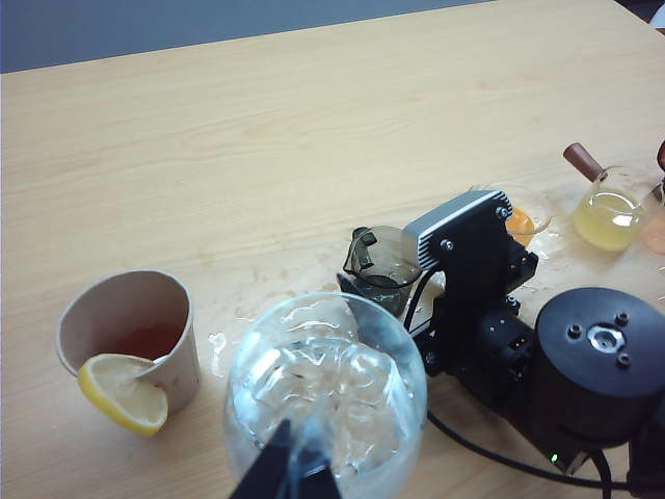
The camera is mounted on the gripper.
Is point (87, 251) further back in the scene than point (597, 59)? no
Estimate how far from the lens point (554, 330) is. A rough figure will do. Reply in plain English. Close to 22 cm.
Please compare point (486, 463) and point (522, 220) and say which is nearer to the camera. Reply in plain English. Point (486, 463) is closer to the camera.
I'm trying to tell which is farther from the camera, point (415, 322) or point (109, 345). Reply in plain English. Point (415, 322) is the more distant one.
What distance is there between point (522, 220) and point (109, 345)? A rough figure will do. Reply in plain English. Around 34 cm.
